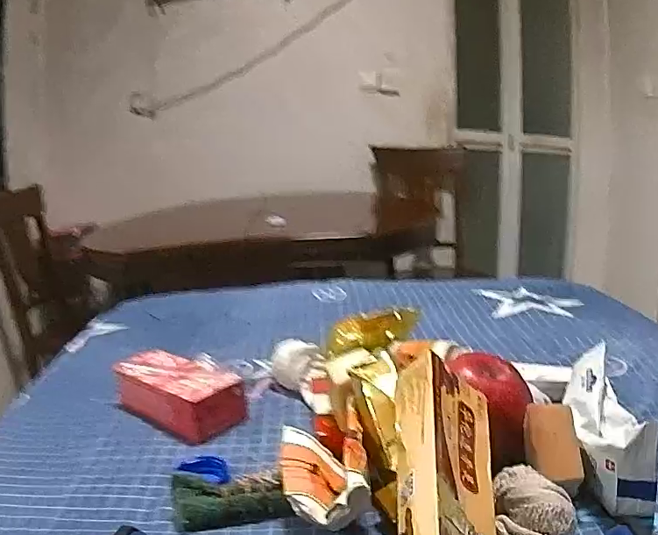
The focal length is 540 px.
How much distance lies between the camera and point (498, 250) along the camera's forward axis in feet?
8.66

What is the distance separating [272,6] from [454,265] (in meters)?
1.48

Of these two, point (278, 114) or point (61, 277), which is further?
point (278, 114)

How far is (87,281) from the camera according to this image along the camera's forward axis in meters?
2.12

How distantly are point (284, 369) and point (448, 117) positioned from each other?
7.171 feet

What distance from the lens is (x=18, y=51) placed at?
2.11 metres

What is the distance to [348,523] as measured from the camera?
0.27 m

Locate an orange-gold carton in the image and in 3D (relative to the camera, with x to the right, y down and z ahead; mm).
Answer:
(448, 515), at (48, 100, 198)

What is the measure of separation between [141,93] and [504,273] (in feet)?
6.50

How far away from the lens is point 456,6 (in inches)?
92.53

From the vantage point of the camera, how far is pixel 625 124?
229.7 cm

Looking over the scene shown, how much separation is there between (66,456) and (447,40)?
2.43 meters

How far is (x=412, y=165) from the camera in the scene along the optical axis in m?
2.34

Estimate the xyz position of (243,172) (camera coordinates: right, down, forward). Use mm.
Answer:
(-388, -437, 2396)

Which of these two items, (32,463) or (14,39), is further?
(14,39)

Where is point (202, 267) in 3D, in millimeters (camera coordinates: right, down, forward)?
(-298, -8, 1255)

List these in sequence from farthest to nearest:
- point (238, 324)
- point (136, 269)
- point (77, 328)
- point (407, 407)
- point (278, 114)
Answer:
point (278, 114) > point (77, 328) > point (136, 269) > point (238, 324) > point (407, 407)

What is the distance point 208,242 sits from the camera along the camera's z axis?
1.25 m
